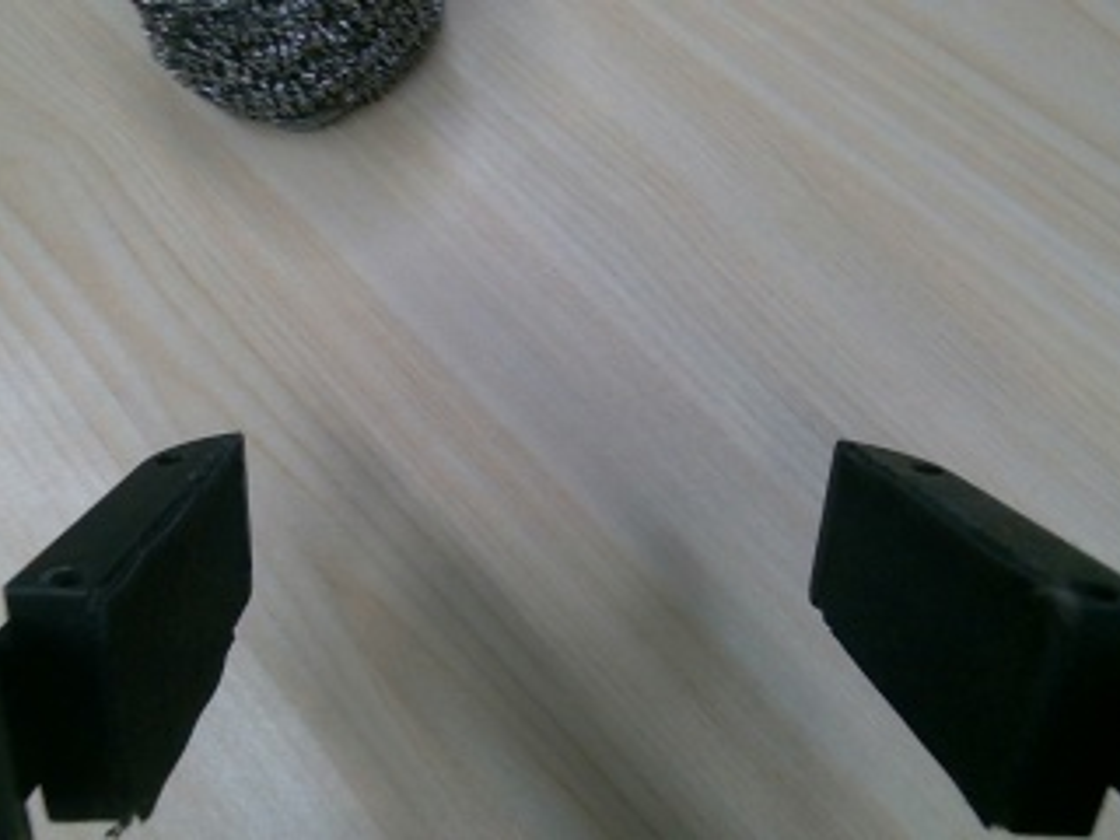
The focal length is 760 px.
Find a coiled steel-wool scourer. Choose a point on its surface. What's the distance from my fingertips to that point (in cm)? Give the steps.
Where the fingertips would meet: at (517, 463), depth ≈ 11.2 cm
Coiled steel-wool scourer: at (292, 61), depth ≈ 12.7 cm
Ahead = object depth - fingertip depth = 12.7 - 11.2 = 1.5 cm
Right of the fingertips ≈ -3.6 cm
Down from the fingertips ≈ -6.7 cm
Straight-line distance = √(ahead² + right² + down²) = √(1.5² + (-3.6)² + (-6.7)²) = 7.8 cm
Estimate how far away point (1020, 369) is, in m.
0.134
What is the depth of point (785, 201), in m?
0.143
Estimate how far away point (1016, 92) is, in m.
0.146
